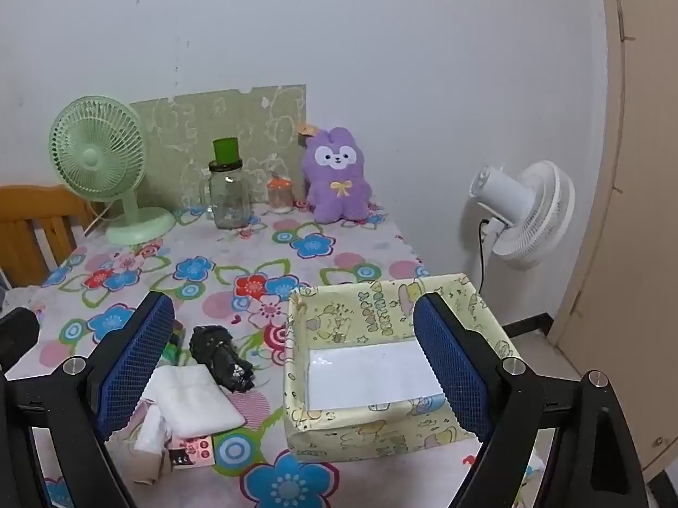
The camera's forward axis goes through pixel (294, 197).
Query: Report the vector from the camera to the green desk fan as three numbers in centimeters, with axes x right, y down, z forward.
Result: [-35.6, -12.7, 52.9]
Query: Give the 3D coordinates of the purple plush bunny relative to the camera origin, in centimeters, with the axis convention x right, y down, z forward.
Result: [8.6, -9.0, 70.5]
